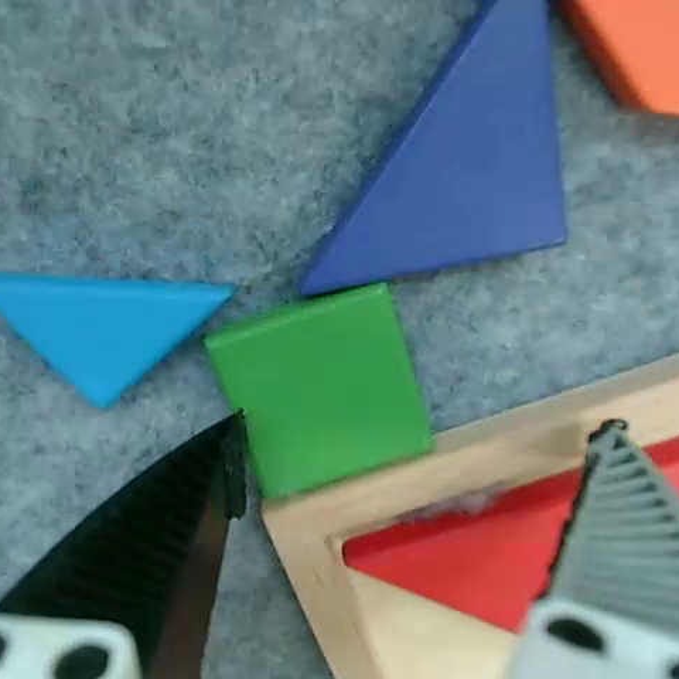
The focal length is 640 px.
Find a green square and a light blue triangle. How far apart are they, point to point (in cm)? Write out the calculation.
Green square: pixel (314, 389), depth ≈ 12.2 cm
Light blue triangle: pixel (103, 327), depth ≈ 11.7 cm
Gap across the image ≈ 4.1 cm
Depth gap = 12.2 - 11.7 = 0.5 cm
Straight-line distance = √(gap across the image² + depth gap²) = √(4.1² + 0.5²) = 4.1 cm
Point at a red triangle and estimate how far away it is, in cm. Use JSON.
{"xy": [477, 559], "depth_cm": 13.1}
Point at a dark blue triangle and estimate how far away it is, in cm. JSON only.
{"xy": [463, 170], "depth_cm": 11.0}
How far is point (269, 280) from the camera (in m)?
0.125
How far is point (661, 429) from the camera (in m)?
0.123
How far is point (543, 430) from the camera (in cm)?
12.3
